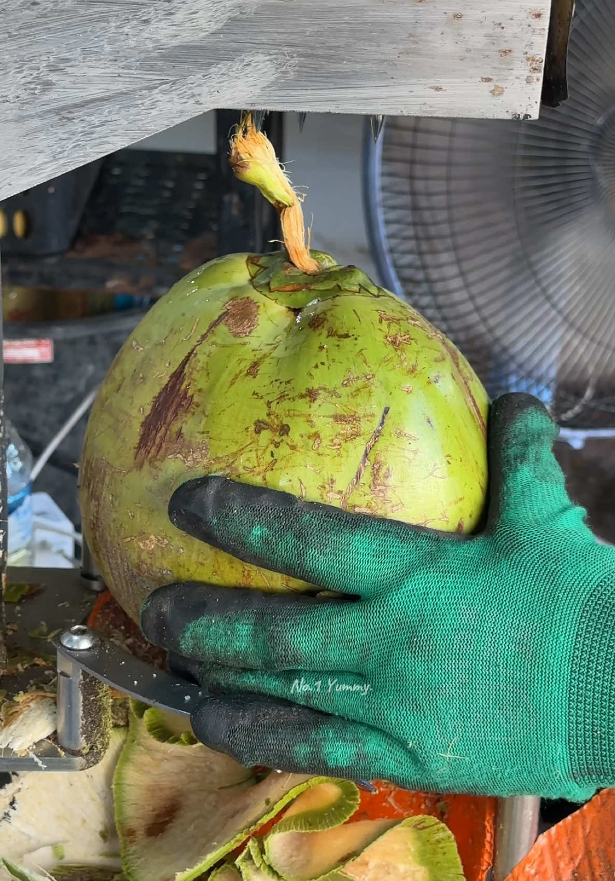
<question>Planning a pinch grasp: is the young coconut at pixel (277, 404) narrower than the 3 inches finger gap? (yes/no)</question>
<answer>no</answer>
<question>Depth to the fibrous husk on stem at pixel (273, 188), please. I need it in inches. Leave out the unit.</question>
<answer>23.3</answer>
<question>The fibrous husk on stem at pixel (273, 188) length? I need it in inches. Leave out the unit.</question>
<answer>2.8</answer>
